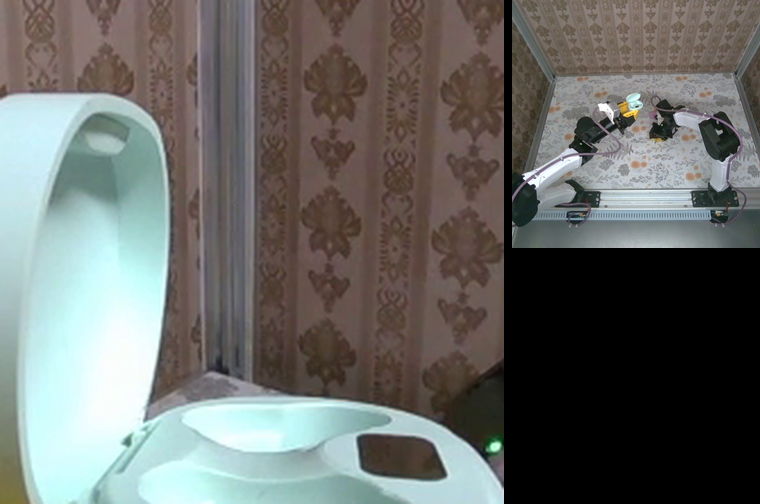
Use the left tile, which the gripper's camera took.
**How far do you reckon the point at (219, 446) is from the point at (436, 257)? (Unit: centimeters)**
Roughly 73.2 cm.

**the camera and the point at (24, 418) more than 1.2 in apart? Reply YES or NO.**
YES.

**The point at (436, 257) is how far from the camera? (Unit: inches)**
Roughly 31.6 in.

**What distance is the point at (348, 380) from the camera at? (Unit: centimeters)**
Roughly 89.6 cm.

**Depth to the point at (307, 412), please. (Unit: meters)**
Roughly 0.110 m.

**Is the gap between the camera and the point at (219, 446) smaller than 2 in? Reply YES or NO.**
NO.

